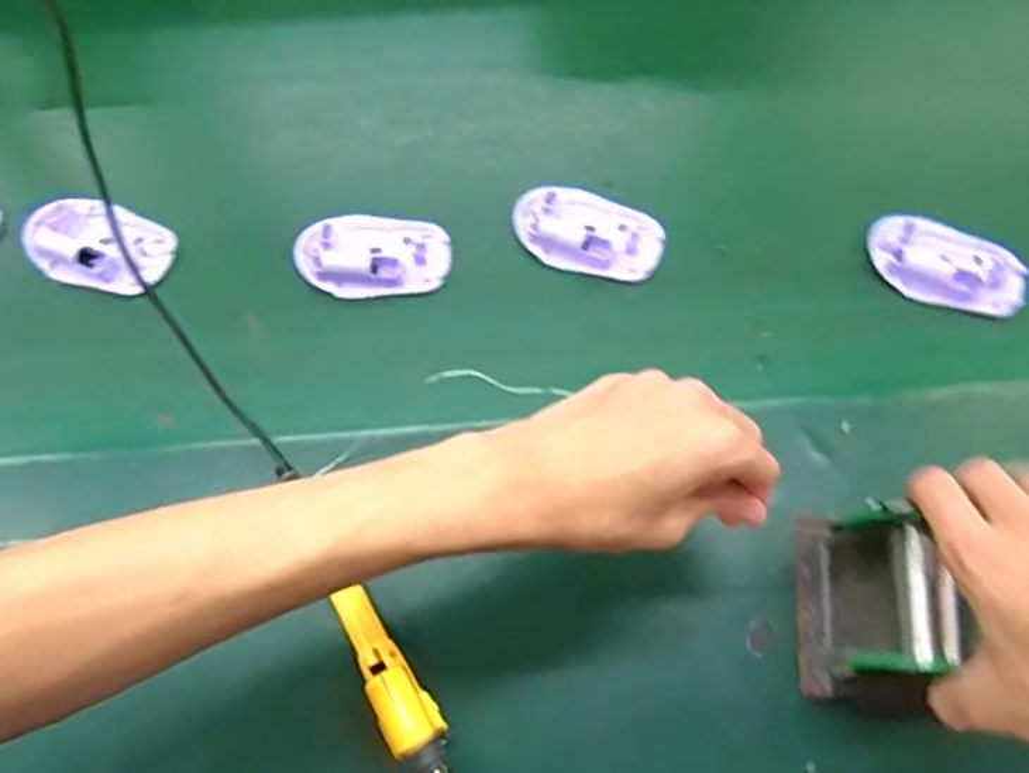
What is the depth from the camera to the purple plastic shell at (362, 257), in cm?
52.4
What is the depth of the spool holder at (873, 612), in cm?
39.3
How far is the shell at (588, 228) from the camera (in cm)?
53.1
